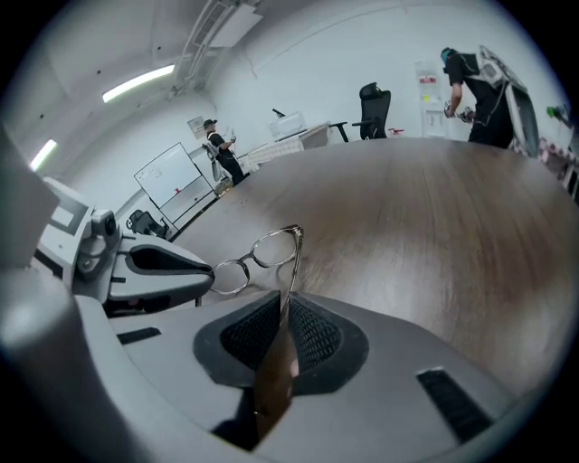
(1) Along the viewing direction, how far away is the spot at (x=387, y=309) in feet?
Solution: 0.3
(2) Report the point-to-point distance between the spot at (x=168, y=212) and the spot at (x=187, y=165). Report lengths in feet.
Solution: 4.0
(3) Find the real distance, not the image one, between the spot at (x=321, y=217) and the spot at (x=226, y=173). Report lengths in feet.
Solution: 13.4
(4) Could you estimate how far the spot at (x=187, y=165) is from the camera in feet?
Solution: 8.0
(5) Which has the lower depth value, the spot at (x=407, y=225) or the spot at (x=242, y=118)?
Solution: spot at (x=407, y=225)
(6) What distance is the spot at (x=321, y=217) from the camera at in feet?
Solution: 0.7
